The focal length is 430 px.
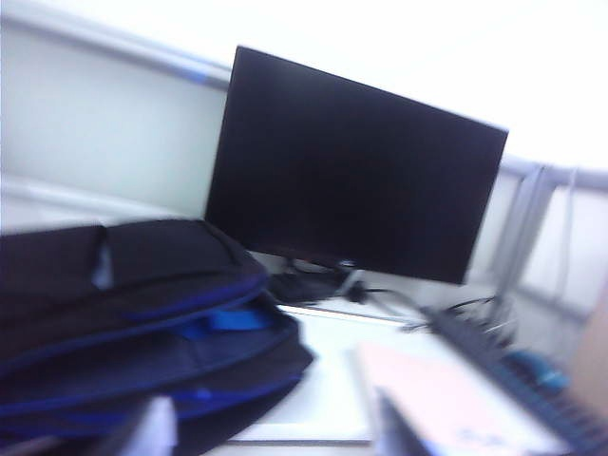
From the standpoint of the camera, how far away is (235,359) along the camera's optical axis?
1.211 feet

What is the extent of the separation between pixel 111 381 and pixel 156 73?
0.55 meters

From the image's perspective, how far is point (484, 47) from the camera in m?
0.89

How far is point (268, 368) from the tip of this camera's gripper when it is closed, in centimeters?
29.6

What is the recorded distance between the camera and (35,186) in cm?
69.7

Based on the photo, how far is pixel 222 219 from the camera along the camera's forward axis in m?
0.70

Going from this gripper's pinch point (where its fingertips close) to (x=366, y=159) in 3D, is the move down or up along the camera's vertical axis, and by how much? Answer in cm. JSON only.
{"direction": "up", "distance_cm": 15.9}

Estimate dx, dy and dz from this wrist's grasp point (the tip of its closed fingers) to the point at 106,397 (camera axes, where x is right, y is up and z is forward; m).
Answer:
(-0.135, -0.081, 0.210)

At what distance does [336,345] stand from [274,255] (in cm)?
19.5

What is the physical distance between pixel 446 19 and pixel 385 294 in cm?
57.0

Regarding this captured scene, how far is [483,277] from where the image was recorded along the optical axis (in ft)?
3.36

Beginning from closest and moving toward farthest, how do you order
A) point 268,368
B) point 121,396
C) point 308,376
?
point 121,396
point 268,368
point 308,376

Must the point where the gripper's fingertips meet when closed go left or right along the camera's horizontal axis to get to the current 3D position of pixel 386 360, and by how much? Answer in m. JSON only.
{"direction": "right", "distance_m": 0.110}

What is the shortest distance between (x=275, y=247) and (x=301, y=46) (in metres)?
0.37

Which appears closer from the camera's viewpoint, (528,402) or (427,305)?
(528,402)

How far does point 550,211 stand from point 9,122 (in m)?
1.05

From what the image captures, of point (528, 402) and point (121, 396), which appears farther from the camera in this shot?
point (528, 402)

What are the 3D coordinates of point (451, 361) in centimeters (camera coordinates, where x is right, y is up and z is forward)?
(22.3, -21.2, 69.3)

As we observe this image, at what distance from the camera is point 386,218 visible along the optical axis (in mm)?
780

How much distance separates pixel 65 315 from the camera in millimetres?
310

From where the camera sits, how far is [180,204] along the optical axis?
0.78m

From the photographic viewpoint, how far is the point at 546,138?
39.24 inches

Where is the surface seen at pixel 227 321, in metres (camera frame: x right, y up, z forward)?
(-0.094, -0.103, 0.482)

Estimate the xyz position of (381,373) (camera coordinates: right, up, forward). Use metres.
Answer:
(0.087, -0.182, 0.544)

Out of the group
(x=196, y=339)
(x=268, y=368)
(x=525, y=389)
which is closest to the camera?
(x=268, y=368)

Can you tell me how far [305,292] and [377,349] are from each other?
0.21m
